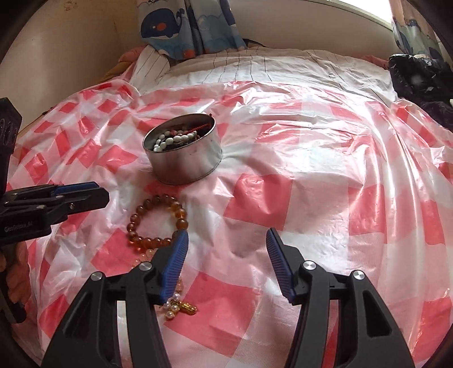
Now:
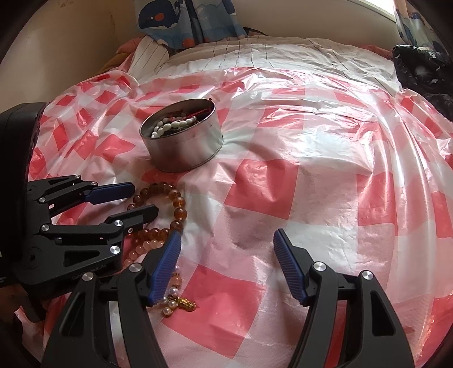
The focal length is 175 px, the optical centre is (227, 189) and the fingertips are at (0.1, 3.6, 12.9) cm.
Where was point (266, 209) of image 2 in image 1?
[262, 220]
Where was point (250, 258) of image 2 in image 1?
[247, 266]
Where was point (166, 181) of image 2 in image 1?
[168, 193]
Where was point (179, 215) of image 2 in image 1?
[180, 225]
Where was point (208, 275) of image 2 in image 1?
[208, 281]
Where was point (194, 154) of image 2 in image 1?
[194, 168]
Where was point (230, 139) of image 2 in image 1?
[229, 154]
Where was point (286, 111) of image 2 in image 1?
[282, 127]
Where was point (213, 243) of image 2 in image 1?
[213, 252]
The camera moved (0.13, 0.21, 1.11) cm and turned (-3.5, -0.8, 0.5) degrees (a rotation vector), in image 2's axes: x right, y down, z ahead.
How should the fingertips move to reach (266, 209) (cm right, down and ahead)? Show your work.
Match in image 1: (262, 220)
Lens distortion: small
Without the rotation = (262, 220) rotated by (3.5, 0.8, -0.5) degrees = (264, 209)
Disparity in x = 264 − 266 = -2 px, too small to triangulate
Depth by eye ≈ 13.5 cm
Right of the camera = (x − centre x) × depth ÷ focal length = (266 − 227) × 13.5 ÷ 175 = 3.0 cm
Down from the camera = (y − centre y) × depth ÷ focal length = (209 − 189) × 13.5 ÷ 175 = 1.5 cm
From the fingertips = (right, down, depth) − fingertips = (3.0, 1.5, 13.5) − (0.1, 3.6, 12.9) = (2.9, -2.1, 0.6) cm
Between the fingers? no
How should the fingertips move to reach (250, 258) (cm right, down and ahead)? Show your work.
Match in image 1: (247, 266)
Lens distortion: small
Without the rotation = (247, 266) rotated by (3.5, 0.8, -0.5) degrees = (250, 253)
Disparity in y = 253 − 258 = -5 px, too small to triangulate
Depth by eye ≈ 11.5 cm
Right of the camera ≈ 1.6 cm
Down from the camera ≈ 4.8 cm
From the fingertips = (right, down, depth) − fingertips = (1.6, 4.8, 11.5) − (0.1, 3.6, 12.9) = (1.5, 1.2, -1.4) cm
Between the fingers? yes
